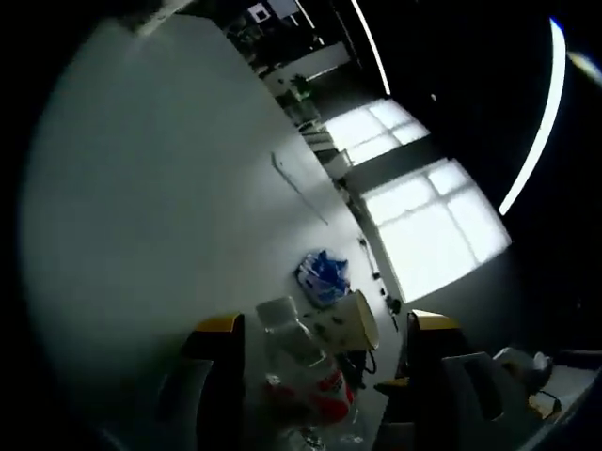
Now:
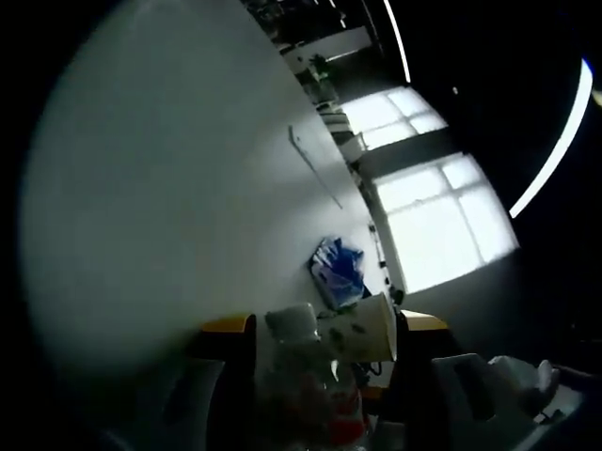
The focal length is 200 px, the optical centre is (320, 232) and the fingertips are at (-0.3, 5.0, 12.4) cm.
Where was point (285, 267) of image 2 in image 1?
[273, 277]
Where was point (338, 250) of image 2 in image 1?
[323, 261]
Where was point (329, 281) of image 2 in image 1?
[315, 287]
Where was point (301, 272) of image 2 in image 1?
[288, 281]
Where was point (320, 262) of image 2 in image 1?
[305, 271]
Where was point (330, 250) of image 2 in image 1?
[315, 261]
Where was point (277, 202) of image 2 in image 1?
[264, 222]
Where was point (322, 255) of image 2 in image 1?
[307, 265]
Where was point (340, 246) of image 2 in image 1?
[325, 257]
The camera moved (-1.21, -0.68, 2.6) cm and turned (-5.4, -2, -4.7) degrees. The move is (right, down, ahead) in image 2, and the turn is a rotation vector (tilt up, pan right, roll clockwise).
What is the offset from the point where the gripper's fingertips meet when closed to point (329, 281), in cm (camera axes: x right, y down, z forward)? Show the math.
Same point in image 1: (315, 287)
Lens distortion: too large to triangulate
Depth by eye ≈ 25.9 cm
Right of the camera ≈ 1.2 cm
Down from the camera ≈ 6.5 cm
Offset = (right, down, depth) − fingertips = (1.2, 6.5, 25.9) − (-0.3, 5.0, 12.4) = (1.5, 1.5, 13.5) cm
Would closing now pinch that exact spot? no
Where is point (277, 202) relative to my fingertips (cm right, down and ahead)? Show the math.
Same point in image 1: (264, 222)
Lens distortion: small
Without the rotation = (264, 222) rotated by (5.4, 2, 4.7) degrees = (273, 199)
Disparity in x = 273 − 277 = -4 px, too small to triangulate
Depth by eye ≈ 24.7 cm
Right of the camera = (x − centre x) × depth ÷ focal length = (277 − 320) × 24.7 ÷ 200 = -5.3 cm
Down from the camera = (y − centre y) × depth ÷ focal length = (202 − 232) × 24.7 ÷ 200 = -3.7 cm
Offset = (right, down, depth) − fingertips = (-5.3, -3.7, 24.7) − (-0.3, 5.0, 12.4) = (-5.0, -8.7, 12.3) cm
Would closing now pinch that exact spot? no
